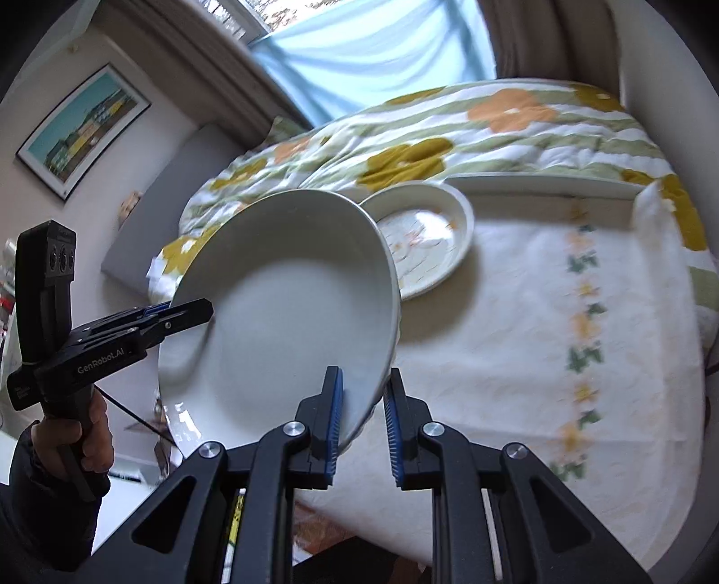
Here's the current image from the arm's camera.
<question>Find the depth of the spot at 556,183. Answer in centimeters.</question>
<answer>21.4</answer>
<question>is the table @ 516,323 further away than 30 cm from cam
(yes/no)</question>
<answer>No.</answer>
<question>What's the depth to the tablecloth @ 583,314? Answer in centimeters.</question>
<answer>17.3</answer>
<question>For this image, is the camera closer to the spot at 503,215 or not, when compared with the spot at 412,143? (yes/no)</question>
<answer>Yes.</answer>
<question>Straight-line distance, the spot at 182,509 to the tablecloth @ 583,314? Answer in centimeters.</question>
<answer>27.1</answer>
<question>Which is closer to where the photo was taken from, the spot at 535,212 or the spot at 182,509?</question>
<answer>spot at 182,509</answer>
<question>Guess how far the spot at 131,227 is from the lens. Answer in centimeters.</question>
<answer>87.9</answer>
